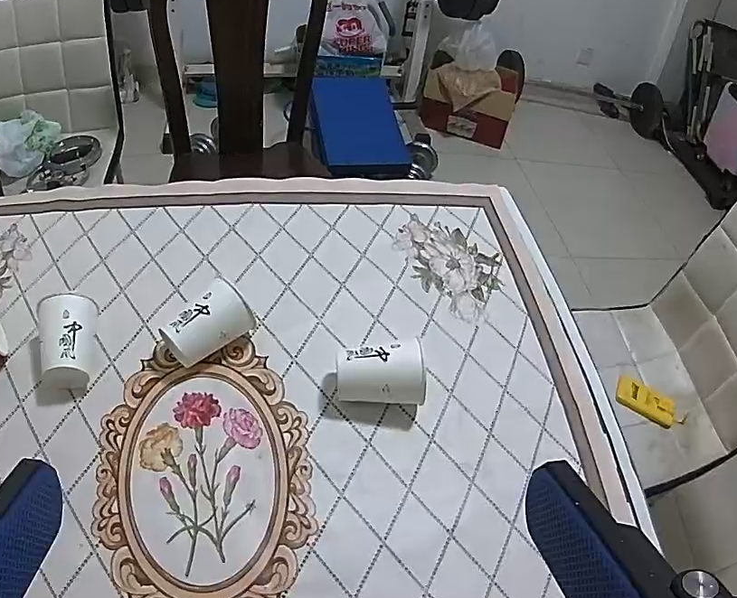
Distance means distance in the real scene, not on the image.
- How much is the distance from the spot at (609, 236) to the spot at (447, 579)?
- 1.91 m
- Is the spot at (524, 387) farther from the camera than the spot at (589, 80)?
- No
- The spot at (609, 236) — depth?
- 2.09 m
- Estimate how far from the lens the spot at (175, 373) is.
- 0.58 m
